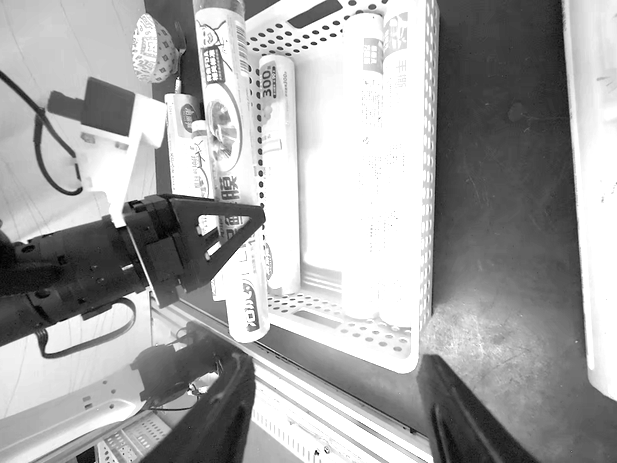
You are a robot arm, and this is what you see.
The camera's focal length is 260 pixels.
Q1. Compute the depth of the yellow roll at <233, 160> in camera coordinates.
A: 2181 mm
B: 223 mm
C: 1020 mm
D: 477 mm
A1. B: 223 mm

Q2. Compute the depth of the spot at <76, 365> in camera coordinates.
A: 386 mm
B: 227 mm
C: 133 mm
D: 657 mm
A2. D: 657 mm

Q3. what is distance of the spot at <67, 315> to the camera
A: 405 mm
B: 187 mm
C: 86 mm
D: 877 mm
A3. B: 187 mm

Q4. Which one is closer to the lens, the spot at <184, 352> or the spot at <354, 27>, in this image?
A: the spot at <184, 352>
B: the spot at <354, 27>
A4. B: the spot at <354, 27>

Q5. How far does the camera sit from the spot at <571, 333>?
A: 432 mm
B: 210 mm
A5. B: 210 mm

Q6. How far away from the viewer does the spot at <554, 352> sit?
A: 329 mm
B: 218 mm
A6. B: 218 mm

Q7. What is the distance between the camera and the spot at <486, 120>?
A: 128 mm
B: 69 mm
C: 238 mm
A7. C: 238 mm

